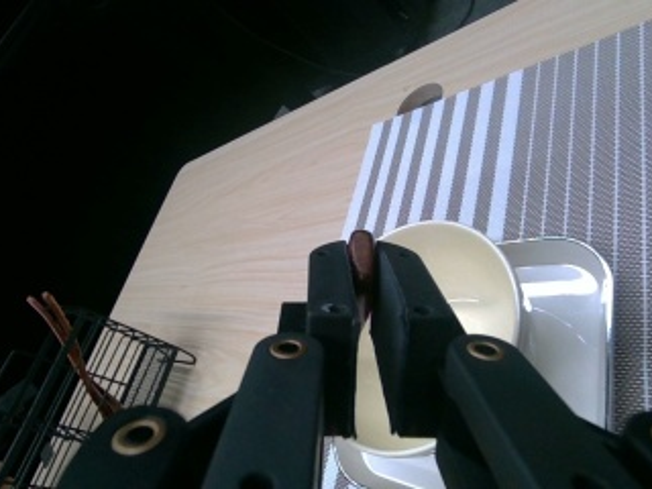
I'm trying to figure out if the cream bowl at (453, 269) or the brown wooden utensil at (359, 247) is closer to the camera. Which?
The brown wooden utensil.

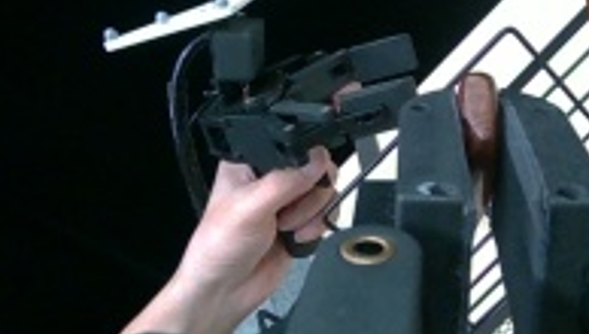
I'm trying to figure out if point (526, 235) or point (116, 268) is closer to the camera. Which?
Point (526, 235).

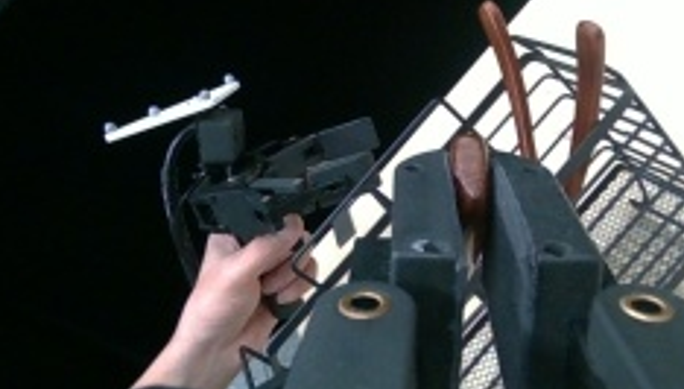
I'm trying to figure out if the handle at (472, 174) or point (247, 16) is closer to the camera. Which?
The handle at (472, 174).

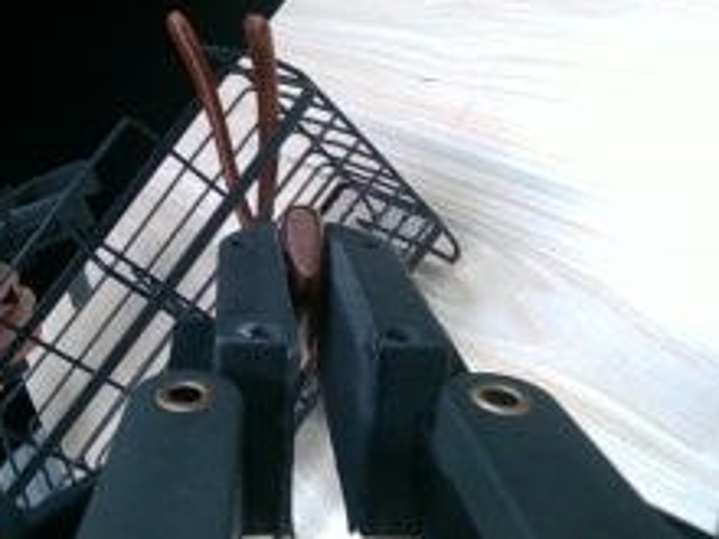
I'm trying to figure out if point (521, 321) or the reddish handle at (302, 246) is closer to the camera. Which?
The reddish handle at (302, 246).

